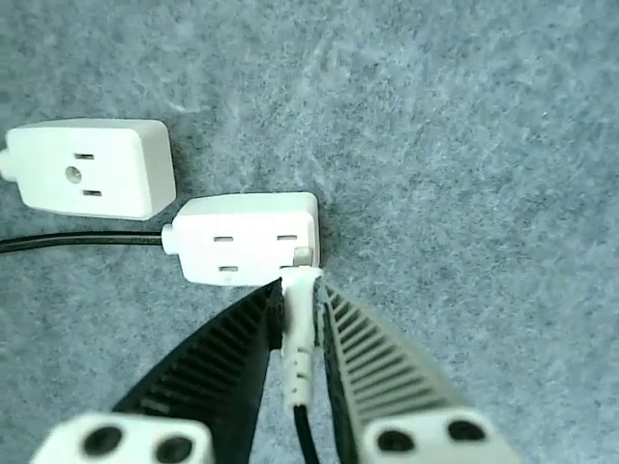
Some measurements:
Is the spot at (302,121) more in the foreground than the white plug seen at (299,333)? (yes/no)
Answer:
no
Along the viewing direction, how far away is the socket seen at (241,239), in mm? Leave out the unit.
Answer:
150
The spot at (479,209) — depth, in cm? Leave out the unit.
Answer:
16.4
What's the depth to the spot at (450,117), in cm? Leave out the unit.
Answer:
15.0
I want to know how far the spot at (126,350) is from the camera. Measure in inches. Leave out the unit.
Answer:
7.8
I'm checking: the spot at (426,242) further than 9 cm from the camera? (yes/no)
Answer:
yes
